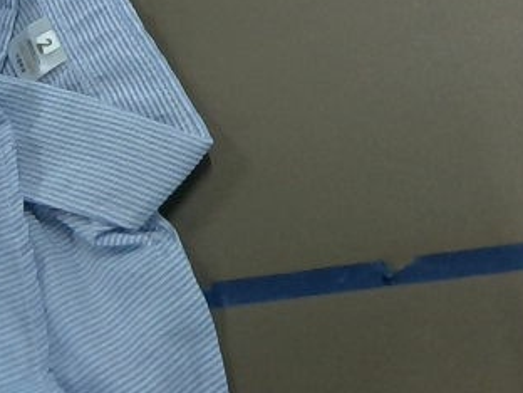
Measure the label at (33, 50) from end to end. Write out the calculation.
True span ≈ 2.5 cm
Edges: (10, 64), (57, 38)
Span in the image = √((57 − 10)² + (64 − 38)²) = 54 px
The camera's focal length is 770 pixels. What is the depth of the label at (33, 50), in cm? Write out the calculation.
Depth = focal length × true span / span in the image = 770 × 2.5 / 54 = 35.6 cm
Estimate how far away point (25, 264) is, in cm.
31.6
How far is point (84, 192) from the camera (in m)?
0.317
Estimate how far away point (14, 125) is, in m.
0.336
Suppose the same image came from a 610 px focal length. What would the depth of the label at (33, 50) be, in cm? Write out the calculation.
Depth = focal length × true span / span in the image = 610 × 2.5 / 54 = 28.2 cm
